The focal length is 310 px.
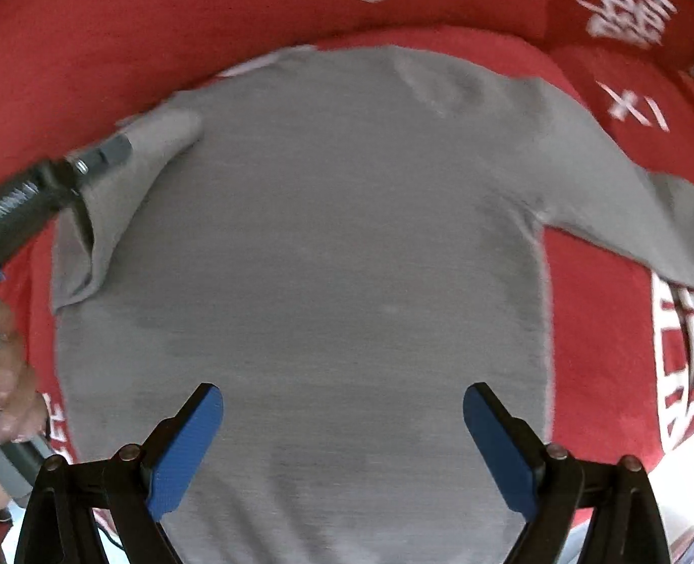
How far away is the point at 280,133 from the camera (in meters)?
0.195

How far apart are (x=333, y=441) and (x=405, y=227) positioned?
0.128m

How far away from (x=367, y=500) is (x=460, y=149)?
8.61 inches

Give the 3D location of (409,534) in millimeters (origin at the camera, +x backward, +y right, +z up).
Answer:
(-136, 38, -149)

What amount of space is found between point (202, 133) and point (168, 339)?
0.161 metres

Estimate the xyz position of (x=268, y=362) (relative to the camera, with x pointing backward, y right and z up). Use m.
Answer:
(-0.168, -0.045, -0.046)

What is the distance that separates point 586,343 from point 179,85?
0.413 meters

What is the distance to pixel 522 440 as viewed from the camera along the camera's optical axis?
0.222ft

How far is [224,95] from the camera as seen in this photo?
0.217 meters

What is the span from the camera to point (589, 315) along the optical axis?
15.6cm

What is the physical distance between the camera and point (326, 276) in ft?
0.576

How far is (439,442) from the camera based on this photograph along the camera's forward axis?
0.147 m

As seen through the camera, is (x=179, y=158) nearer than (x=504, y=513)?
No

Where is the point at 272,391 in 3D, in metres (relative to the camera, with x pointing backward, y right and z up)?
(-0.165, -0.042, -0.062)

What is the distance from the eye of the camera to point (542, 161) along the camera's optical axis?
16.6 cm

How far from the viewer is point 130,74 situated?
0.182m

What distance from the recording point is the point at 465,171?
173 millimetres

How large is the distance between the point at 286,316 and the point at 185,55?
0.848 feet

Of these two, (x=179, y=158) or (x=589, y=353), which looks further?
(x=179, y=158)

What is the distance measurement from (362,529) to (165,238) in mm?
232
